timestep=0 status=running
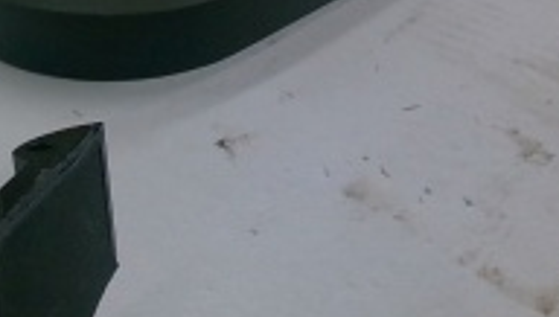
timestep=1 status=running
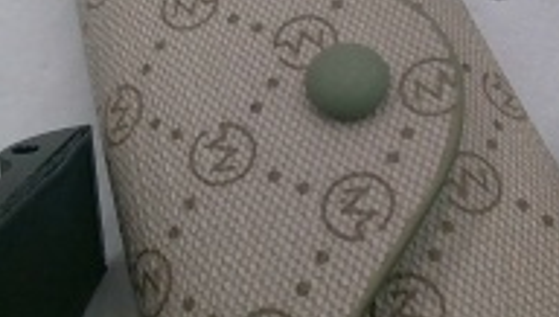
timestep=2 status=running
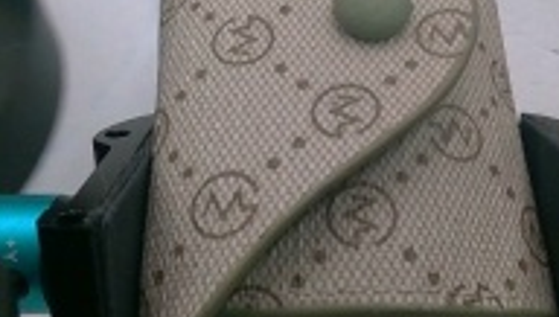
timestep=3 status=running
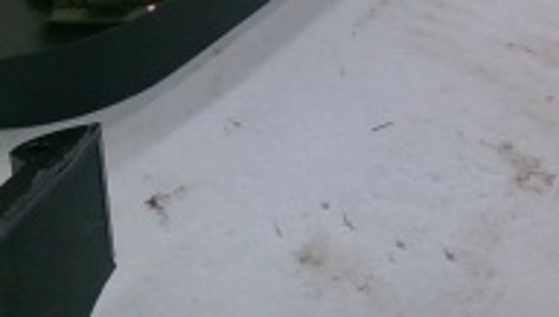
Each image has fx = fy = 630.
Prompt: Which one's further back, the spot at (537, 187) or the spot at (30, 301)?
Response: The spot at (537, 187).

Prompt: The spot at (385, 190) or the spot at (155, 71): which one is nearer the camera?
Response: The spot at (385, 190).

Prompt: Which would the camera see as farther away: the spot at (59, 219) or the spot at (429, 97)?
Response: The spot at (429, 97).

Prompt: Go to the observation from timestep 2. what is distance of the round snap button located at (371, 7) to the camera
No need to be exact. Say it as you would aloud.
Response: Eight centimetres.

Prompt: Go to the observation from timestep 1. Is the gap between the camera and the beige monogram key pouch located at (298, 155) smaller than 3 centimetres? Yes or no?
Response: No.

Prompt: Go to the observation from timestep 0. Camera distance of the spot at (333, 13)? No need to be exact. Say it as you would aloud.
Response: Thirty-one centimetres.

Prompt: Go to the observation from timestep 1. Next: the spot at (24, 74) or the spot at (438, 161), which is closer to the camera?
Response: The spot at (438, 161).

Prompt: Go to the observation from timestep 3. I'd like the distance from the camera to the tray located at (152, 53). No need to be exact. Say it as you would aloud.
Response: Twenty-two centimetres.

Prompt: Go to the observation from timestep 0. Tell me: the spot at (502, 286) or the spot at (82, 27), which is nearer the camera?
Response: The spot at (502, 286).

